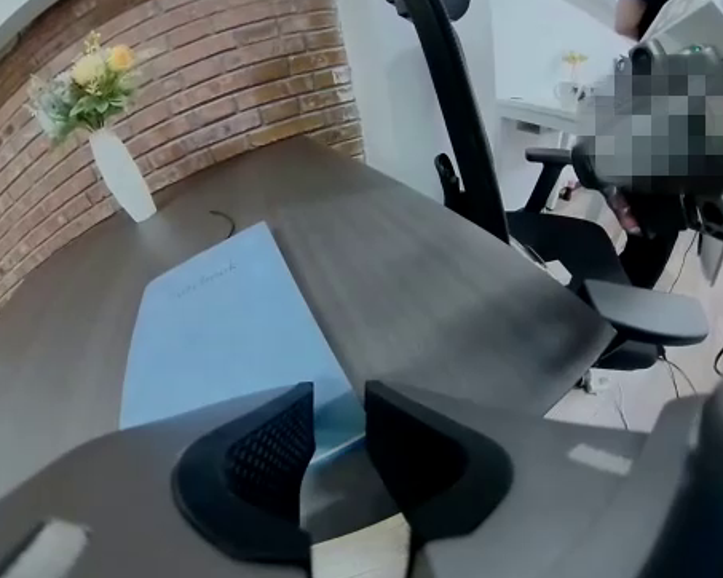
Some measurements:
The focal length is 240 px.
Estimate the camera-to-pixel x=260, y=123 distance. 573 mm
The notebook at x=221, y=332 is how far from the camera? 136 mm
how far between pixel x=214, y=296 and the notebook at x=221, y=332 32 mm
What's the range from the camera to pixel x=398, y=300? 161 mm
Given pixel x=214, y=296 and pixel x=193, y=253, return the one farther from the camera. Pixel x=193, y=253
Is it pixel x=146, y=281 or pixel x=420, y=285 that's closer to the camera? Pixel x=420, y=285
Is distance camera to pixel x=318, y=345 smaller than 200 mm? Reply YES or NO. YES
